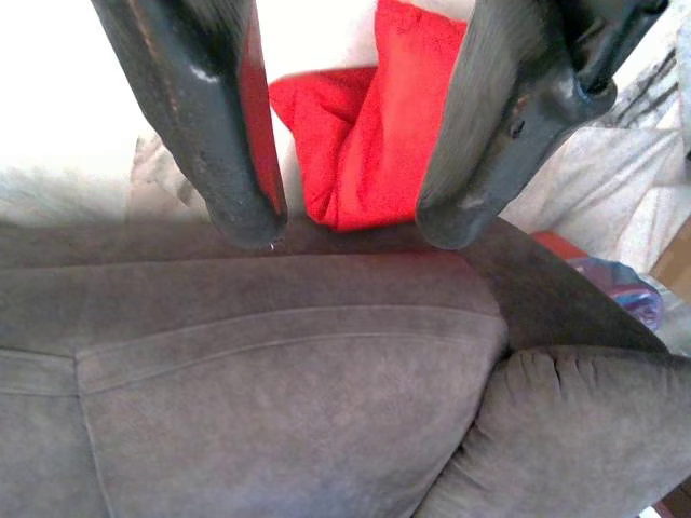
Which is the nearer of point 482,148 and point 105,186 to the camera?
point 482,148

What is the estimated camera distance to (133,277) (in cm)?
52.0

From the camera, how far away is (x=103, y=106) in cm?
64.4

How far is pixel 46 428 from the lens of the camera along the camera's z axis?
1.429 ft

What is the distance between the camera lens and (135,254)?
59.2cm

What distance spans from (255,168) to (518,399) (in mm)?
515

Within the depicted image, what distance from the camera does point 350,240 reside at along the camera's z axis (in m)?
0.693

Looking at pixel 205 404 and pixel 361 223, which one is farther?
pixel 361 223

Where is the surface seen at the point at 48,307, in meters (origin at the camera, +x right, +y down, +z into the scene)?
(-0.331, 0.054, 0.466)

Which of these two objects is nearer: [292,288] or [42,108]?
[292,288]

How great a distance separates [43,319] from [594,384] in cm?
60.2

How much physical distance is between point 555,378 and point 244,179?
1.642 ft

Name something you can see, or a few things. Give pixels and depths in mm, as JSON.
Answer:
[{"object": "sofa seat", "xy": [259, 367], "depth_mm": 474}]

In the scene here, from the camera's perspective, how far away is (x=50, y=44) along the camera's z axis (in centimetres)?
58.1

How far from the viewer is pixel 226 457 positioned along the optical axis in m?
0.486

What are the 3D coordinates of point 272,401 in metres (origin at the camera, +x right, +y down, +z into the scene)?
(-0.084, 0.161, 0.477)

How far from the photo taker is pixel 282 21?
2.072ft

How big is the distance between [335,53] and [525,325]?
0.502 meters
